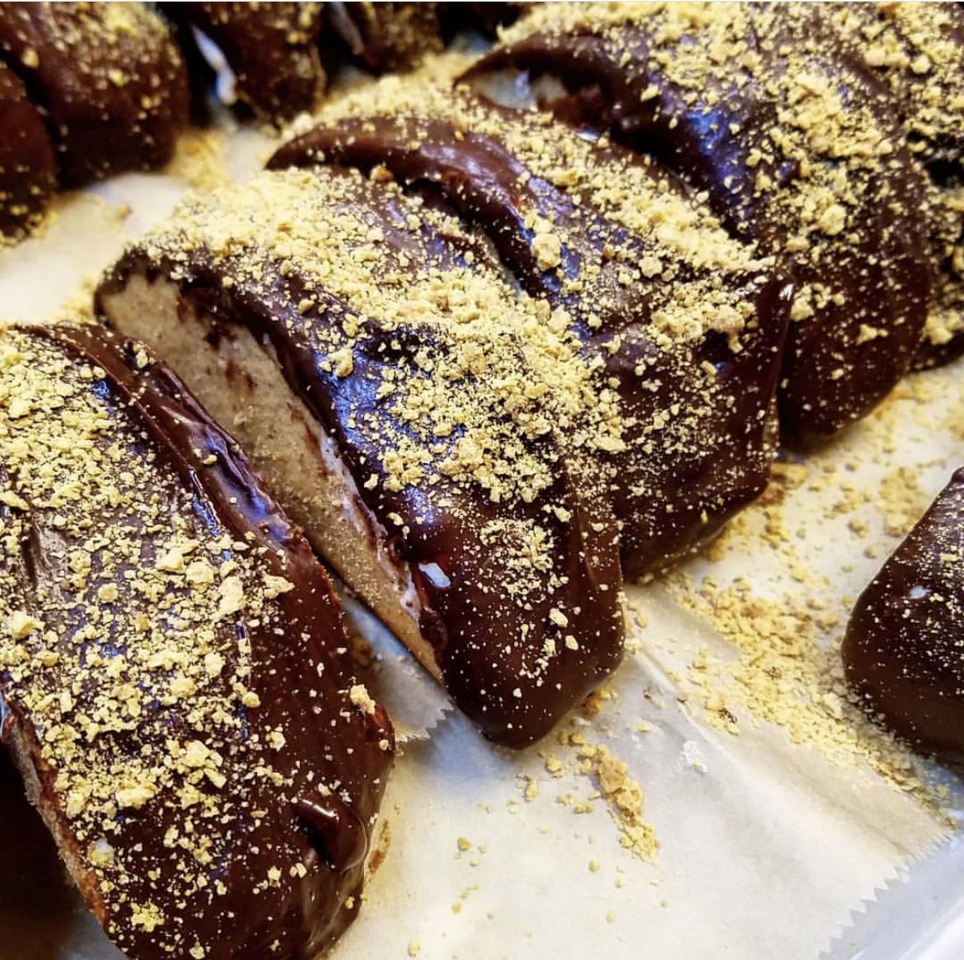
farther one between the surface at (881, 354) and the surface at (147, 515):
the surface at (881, 354)
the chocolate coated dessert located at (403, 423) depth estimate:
193mm
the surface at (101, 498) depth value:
183mm
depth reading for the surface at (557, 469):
198mm
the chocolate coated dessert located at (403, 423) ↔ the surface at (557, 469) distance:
21mm
